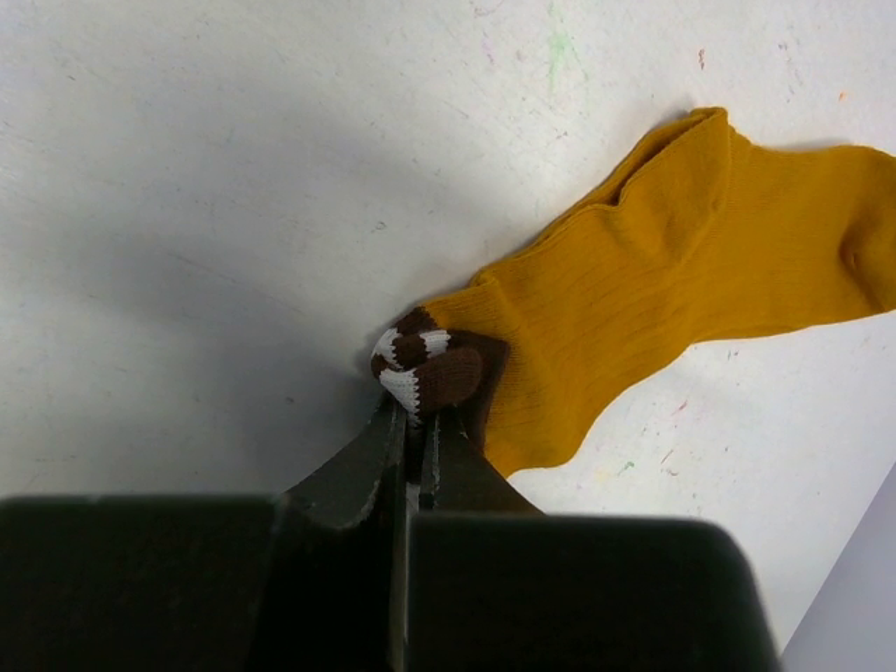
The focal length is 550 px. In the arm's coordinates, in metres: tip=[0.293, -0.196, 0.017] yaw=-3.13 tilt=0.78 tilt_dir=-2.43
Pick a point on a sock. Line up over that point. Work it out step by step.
Sock: pixel (697, 206)
Spot straight below the gripper: (406, 391)
Offset right in the picture ≈ 0.103 m
Offset up in the picture ≈ 0.045 m
Picture right, in the arm's axes = (cos(yaw), sin(yaw)) = (cos(-3.13), sin(-3.13)) = (-1.000, -0.012)
Picture up, in the arm's axes = (-sin(yaw), cos(yaw)) = (0.012, -1.000)
Move = offset right × picture right + offset up × picture up = 0.103 × (-1.000, -0.012) + 0.045 × (0.012, -1.000) = (-0.102, -0.046) m
Target = tip + move = (0.293, -0.196) + (-0.102, -0.046) = (0.191, -0.242) m
Distance to move = √((-0.102)² + (-0.046)²) = 0.112 m
Lined up before moving (within 0.02 m)? 0.112 ≥ 0.02, so no
